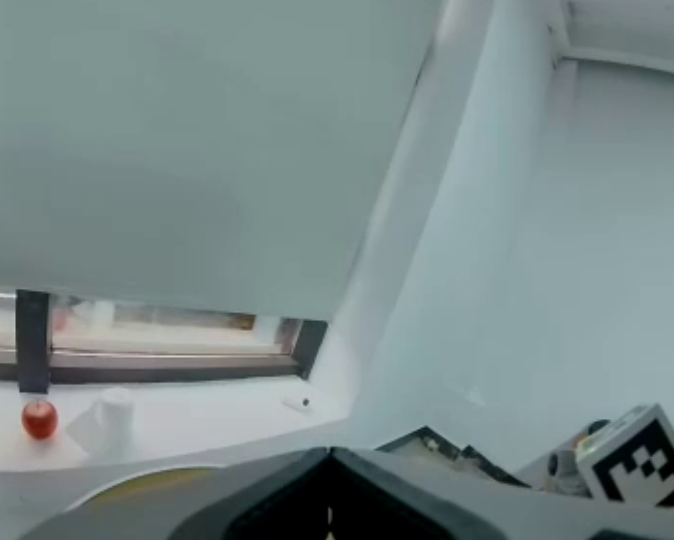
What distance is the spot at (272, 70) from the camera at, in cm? 65.6 centimeters
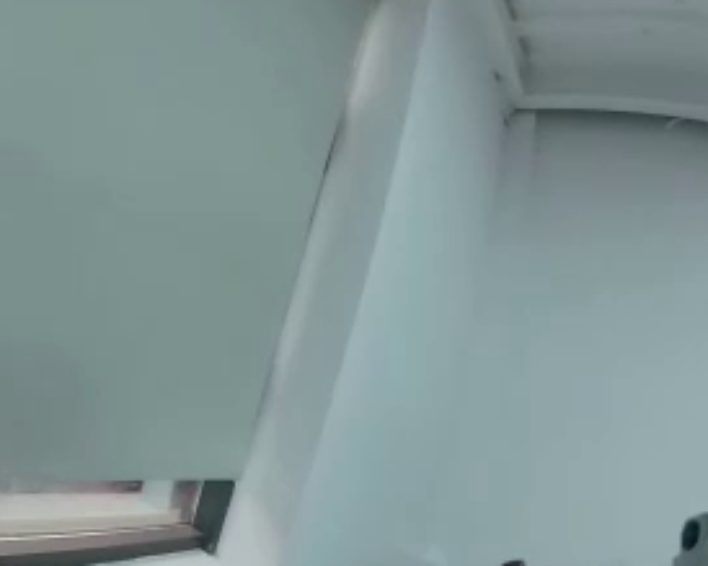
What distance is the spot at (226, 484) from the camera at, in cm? 100.3 centimeters
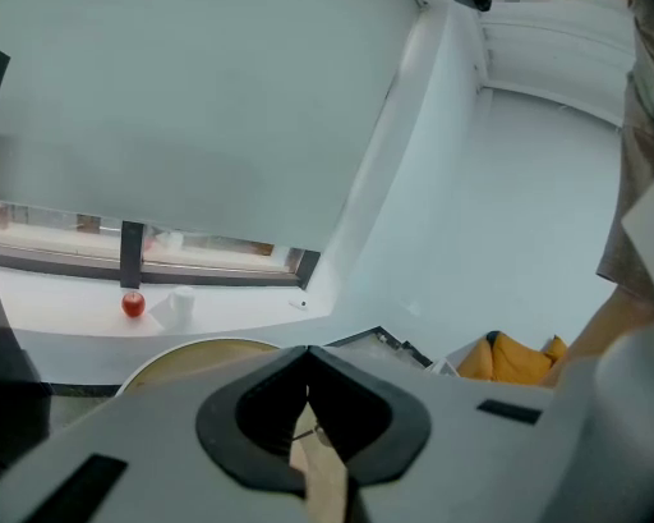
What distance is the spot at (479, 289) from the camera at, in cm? 140.8 centimeters
